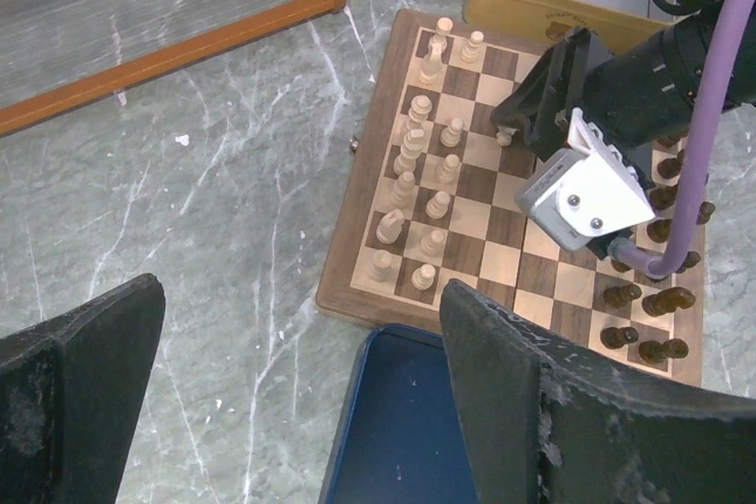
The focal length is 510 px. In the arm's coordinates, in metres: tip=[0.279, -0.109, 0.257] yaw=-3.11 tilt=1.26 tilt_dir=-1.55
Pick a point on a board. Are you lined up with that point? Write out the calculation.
Board: pixel (547, 281)
Where the gripper would land if lowered vertically: (297, 370)
Gap right in the image ≈ 0.189 m
Gap up in the image ≈ 0.065 m
Image right, in the arm's axes = (cos(yaw), sin(yaw)) = (cos(-3.11), sin(-3.11)) = (-1.000, -0.032)
Image up, in the arm's axes = (-sin(yaw), cos(yaw)) = (0.032, -1.000)
Move = gap right × image right + gap up × image up = 0.189 × (-1.000, -0.032) + 0.065 × (0.032, -1.000) = (-0.187, -0.071) m
New position = tip + move = (0.279, -0.109) + (-0.187, -0.071) = (0.092, -0.180) m
Length of the move = √((-0.187)² + (-0.071)²) = 0.200 m
Lined up (within 0.02 m)? 0.200 ≥ 0.02, so no
